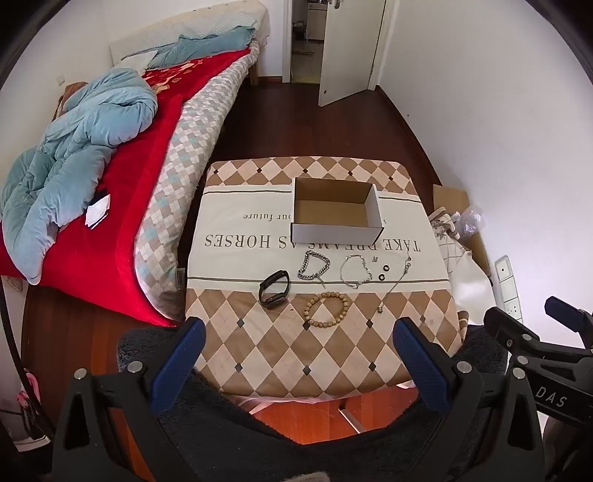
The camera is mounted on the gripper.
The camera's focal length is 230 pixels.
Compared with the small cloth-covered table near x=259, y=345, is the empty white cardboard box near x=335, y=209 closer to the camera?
no
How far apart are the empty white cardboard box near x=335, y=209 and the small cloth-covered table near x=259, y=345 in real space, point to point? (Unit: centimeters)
They're about 33.6 cm apart.
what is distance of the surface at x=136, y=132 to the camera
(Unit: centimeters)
Close to 54.1 cm.
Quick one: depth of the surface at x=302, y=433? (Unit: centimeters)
I'd estimate 62.7 cm.
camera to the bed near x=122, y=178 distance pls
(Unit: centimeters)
I'd estimate 48.3 cm.
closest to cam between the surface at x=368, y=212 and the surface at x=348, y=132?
The surface at x=368, y=212 sits closer.
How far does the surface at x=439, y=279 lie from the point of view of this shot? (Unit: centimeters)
Approximately 44.6 cm.
